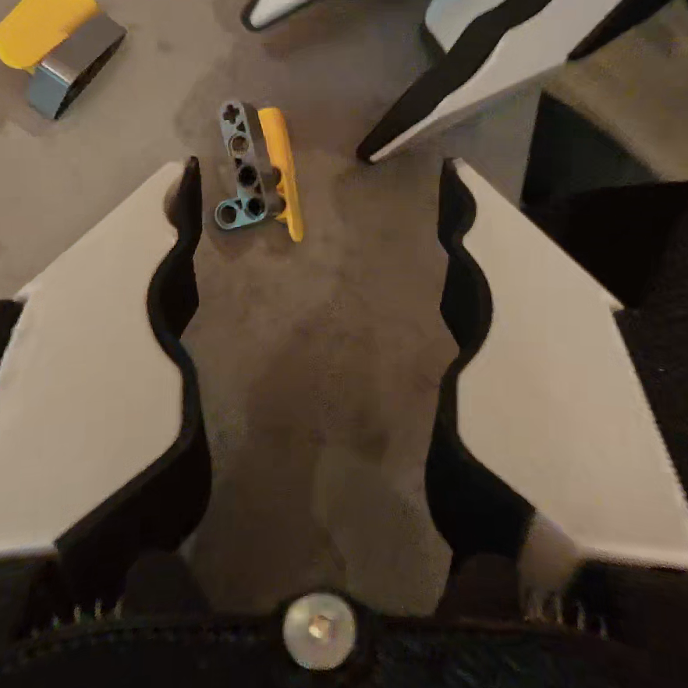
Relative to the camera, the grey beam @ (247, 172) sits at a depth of 6.4 inches.
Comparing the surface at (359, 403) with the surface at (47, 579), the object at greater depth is the surface at (359, 403).
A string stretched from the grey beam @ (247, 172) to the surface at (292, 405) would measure 2.5 inches.
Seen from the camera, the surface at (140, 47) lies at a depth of 6.3 inches.
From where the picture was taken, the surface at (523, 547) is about 2.8 inches away.
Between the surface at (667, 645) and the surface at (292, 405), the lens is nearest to the surface at (667, 645).
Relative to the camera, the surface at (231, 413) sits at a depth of 6.2 inches.
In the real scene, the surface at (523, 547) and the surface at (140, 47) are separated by 6.1 inches, point to point.
